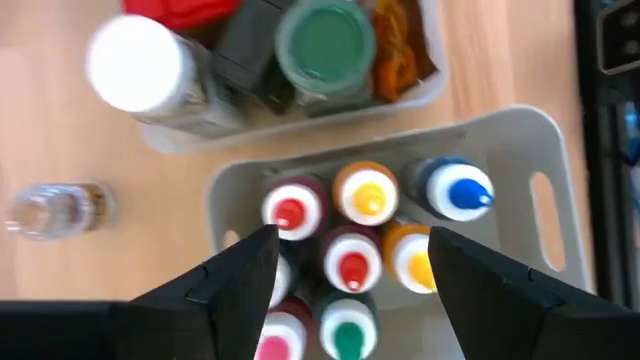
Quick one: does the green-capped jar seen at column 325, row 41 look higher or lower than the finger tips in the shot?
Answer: Higher
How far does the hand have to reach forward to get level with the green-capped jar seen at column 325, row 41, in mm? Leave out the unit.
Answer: 63
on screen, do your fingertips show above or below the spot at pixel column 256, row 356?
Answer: Above
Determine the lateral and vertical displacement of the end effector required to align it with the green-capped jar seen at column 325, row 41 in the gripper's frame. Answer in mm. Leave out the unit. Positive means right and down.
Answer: (-9, -66)
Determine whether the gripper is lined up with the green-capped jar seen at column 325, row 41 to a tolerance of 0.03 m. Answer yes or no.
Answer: No
